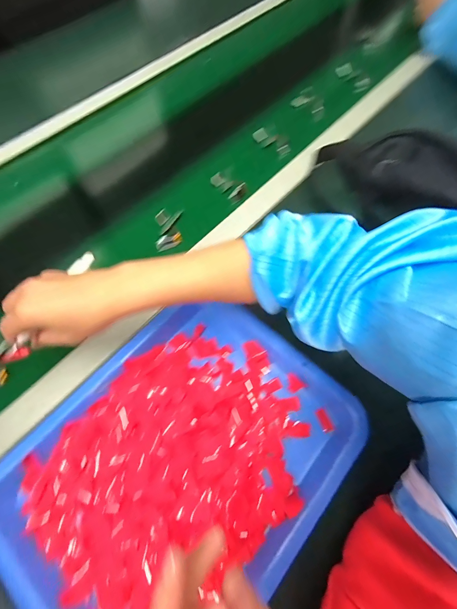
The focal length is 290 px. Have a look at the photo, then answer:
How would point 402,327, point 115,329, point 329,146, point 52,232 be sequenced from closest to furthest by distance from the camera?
point 402,327
point 115,329
point 329,146
point 52,232

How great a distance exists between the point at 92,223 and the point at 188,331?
119.5 centimetres

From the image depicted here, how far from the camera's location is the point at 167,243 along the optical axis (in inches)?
17.20

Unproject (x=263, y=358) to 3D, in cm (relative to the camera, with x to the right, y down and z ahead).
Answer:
(4.3, 6.6, 35.5)

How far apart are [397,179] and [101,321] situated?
45.4cm

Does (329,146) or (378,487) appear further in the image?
(329,146)

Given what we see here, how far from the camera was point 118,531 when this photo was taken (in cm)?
27.7

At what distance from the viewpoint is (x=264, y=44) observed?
4.149 feet

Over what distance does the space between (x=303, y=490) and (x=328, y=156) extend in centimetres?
46.4

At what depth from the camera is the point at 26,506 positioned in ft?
0.945

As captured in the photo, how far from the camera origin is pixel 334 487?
0.933 feet

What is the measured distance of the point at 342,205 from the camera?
461 mm

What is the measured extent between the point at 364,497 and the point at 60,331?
35.5cm

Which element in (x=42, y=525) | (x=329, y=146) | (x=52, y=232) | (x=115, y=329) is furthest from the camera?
(x=52, y=232)

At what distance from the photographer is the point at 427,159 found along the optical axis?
1.373 feet

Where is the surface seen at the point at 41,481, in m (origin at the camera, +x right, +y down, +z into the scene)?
(-0.193, 0.182, 0.298)

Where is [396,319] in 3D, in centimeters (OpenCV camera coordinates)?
(10.1, 0.9, 17.4)

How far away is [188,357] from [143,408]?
0.251 feet

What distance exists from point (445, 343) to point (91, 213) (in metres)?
1.448

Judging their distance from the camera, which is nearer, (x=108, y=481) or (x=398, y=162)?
(x=108, y=481)

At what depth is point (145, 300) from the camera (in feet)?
0.933

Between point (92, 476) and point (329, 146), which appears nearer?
point (92, 476)

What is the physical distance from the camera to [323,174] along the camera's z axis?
0.468 meters
